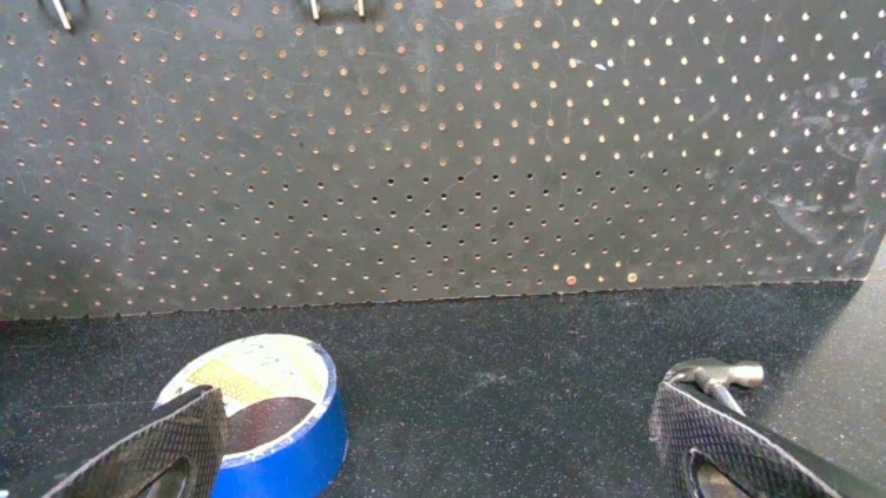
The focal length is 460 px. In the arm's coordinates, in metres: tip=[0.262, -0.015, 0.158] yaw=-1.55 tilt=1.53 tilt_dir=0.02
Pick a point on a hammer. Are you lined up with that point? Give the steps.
Hammer: at (713, 376)
Going straight down, the gripper lands: below the image
Offset right in the image ≈ 0.167 m
Offset up in the image ≈ 0.138 m
Image right, in the arm's axes = (cos(yaw), sin(yaw)) = (cos(-1.55), sin(-1.55)) = (0.021, -1.000)
Image up, in the arm's axes = (-sin(yaw), cos(yaw)) = (1.000, 0.021)
Move = offset right × image right + offset up × image up = 0.167 × (0.021, -1.000) + 0.138 × (1.000, 0.021) = (0.142, -0.164) m
Target = tip + move = (0.262, -0.015) + (0.142, -0.164) = (0.404, -0.179) m
Length of the move = √(0.142² + (-0.164)²) = 0.217 m
Lined up (within 0.02 m)? 0.217 ≥ 0.02, so no
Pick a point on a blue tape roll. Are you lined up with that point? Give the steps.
Blue tape roll: at (263, 407)
Going straight down, the gripper lands: below the image
Offset right in the image ≈ -0.118 m
Offset up in the image ≈ 0.126 m
Image right, in the arm's axes = (cos(yaw), sin(yaw)) = (cos(-1.55), sin(-1.55)) = (0.021, -1.000)
Image up, in the arm's axes = (-sin(yaw), cos(yaw)) = (1.000, 0.021)
Move = offset right × image right + offset up × image up = -0.118 × (0.021, -1.000) + 0.126 × (1.000, 0.021) = (0.124, 0.121) m
Target = tip + move = (0.262, -0.015) + (0.124, 0.121) = (0.386, 0.106) m
Length of the move = √(0.124² + 0.121²) = 0.173 m
Lined up (within 0.02 m)? 0.173 ≥ 0.02, so no
